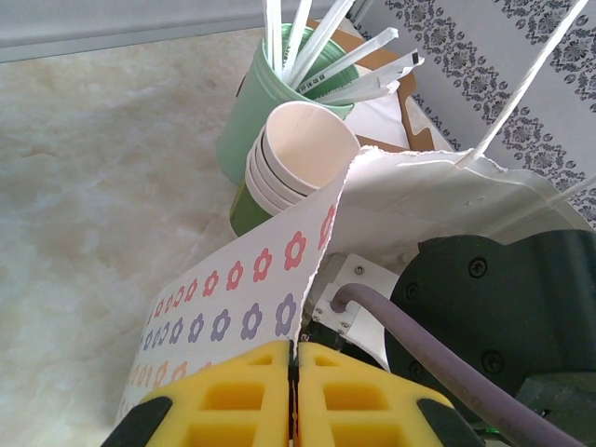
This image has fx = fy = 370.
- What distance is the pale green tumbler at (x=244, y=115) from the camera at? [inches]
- Roughly 14.6 in from the viewpoint.
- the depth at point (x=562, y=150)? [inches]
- About 24.4 in from the camera.
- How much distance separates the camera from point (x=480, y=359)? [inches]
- Roughly 3.8 in from the viewpoint.
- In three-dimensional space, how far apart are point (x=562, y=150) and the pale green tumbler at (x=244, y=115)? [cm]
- It's about 57.0 cm.
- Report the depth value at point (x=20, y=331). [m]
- 0.290 m or so.
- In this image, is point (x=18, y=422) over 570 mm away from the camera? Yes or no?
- No
